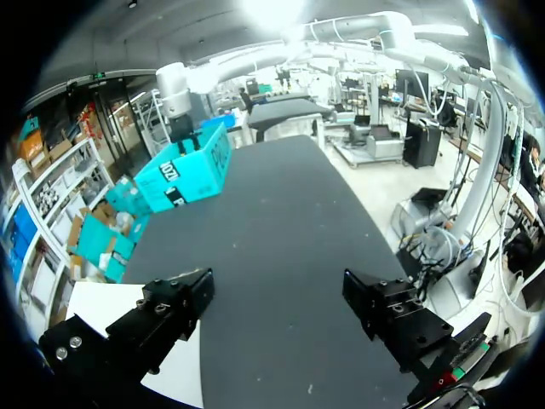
[INFO] pixel (235, 131) rearward offset from pixel (208, 170): 37 inches
[INFO] which farther pixel (318, 175) or pixel (347, 174): Pixel (347, 174)
[INFO] real distance pixel (148, 259) to pixel (347, 174): 73 inches
[INFO] pixel (191, 123) depth estimate: 21 inches
[INFO] straight-line distance pixel (192, 232) to pixel (208, 170): 7 inches
[INFO] range pixel (318, 175) to pixel (191, 123): 19 inches
